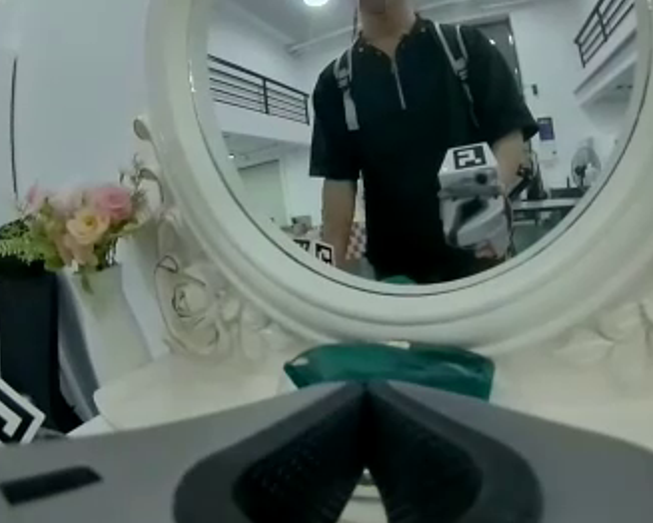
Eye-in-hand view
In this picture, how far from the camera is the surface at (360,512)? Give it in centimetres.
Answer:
16 cm
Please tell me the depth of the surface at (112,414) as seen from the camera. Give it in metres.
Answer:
0.30 m
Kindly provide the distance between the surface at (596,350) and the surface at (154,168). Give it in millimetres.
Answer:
475 mm
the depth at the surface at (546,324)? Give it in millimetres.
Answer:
177 mm
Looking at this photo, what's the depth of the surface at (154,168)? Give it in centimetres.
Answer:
34 cm
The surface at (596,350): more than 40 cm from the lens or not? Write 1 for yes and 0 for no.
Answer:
0
